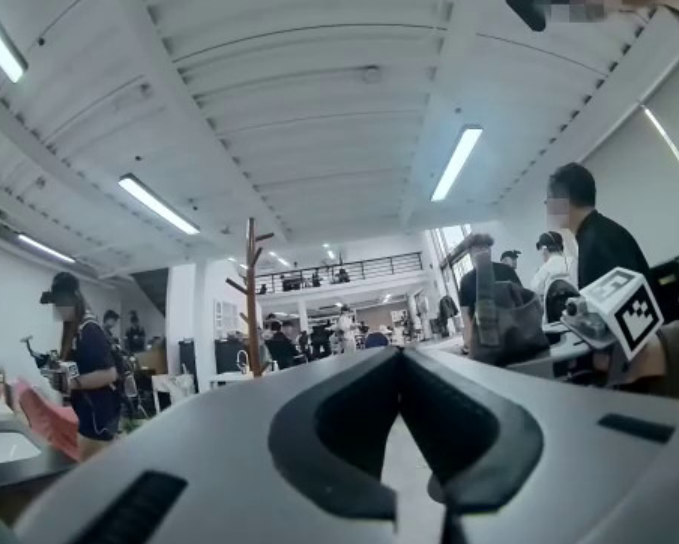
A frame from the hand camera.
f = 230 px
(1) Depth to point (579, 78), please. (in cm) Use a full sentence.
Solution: The distance from the camera to point (579, 78) is 88.2 centimetres.
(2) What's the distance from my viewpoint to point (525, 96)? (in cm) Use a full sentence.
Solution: Relative to the camera, point (525, 96) sits at a depth of 127.1 centimetres.
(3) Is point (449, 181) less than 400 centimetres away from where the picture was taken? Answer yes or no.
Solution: yes
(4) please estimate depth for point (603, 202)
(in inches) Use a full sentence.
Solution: The camera sees point (603, 202) at a depth of 59.2 inches.
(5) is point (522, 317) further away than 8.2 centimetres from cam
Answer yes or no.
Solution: yes
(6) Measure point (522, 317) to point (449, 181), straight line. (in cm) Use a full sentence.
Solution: The distance from point (522, 317) to point (449, 181) is 243.0 centimetres.
